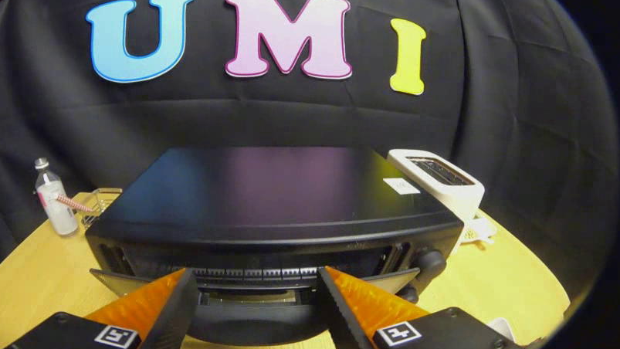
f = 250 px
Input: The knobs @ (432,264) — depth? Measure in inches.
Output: Around 7.7 inches.
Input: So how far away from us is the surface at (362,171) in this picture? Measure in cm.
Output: I'd estimate 28.8 centimeters.
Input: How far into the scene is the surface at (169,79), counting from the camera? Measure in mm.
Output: Approximately 514 millimeters.
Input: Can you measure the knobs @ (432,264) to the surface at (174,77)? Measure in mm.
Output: Close to 658 millimeters.
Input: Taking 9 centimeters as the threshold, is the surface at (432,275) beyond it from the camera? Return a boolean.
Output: true
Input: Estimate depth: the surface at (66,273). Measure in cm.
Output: That's 23.5 centimeters.
